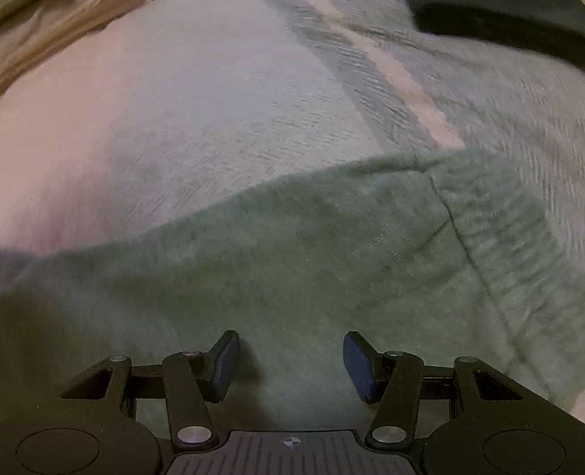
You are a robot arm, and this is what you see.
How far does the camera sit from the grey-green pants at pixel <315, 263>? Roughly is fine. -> 7 in from the camera.
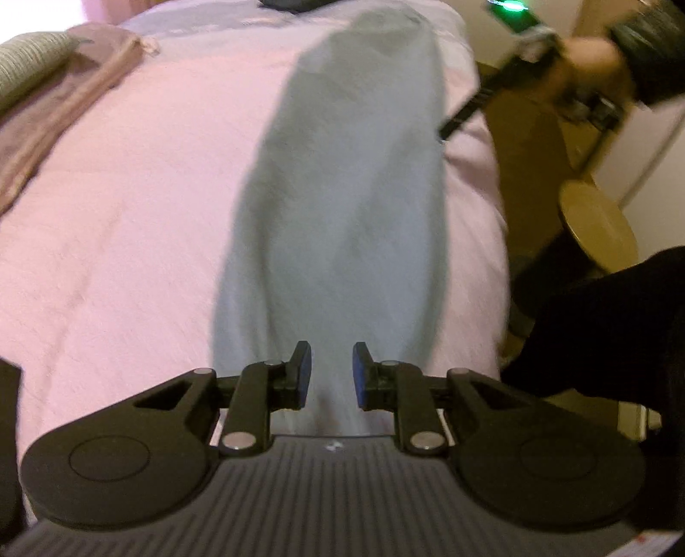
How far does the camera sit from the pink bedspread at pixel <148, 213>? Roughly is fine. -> 14 in from the camera.
